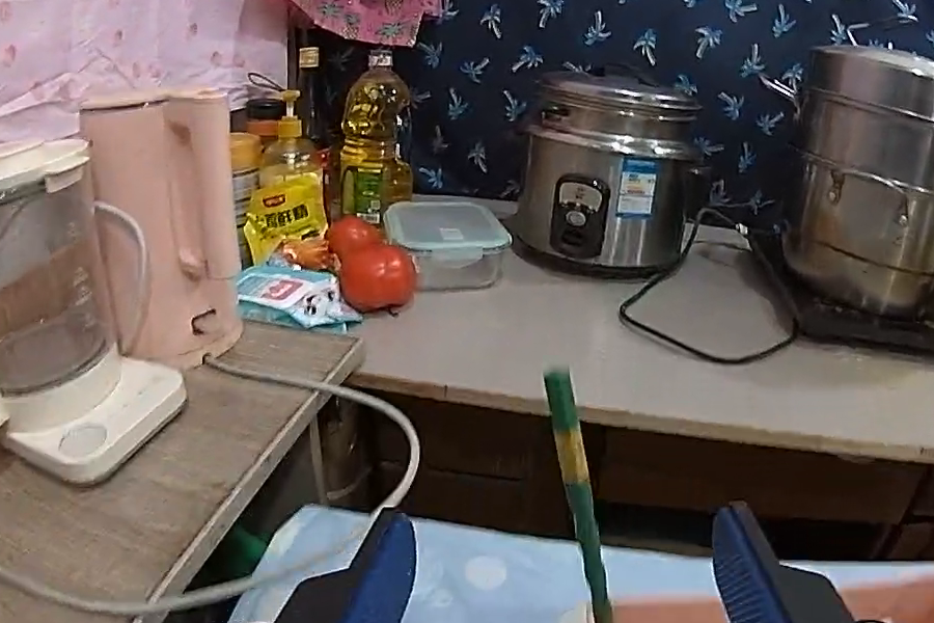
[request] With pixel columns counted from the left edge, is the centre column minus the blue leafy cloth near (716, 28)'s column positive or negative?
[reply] Negative.
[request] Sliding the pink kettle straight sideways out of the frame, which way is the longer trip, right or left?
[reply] Right.
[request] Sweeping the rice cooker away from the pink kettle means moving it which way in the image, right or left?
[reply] Right.
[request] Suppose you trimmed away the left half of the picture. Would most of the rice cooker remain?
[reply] Yes.
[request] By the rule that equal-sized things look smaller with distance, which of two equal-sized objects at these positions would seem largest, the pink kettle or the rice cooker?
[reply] The pink kettle.
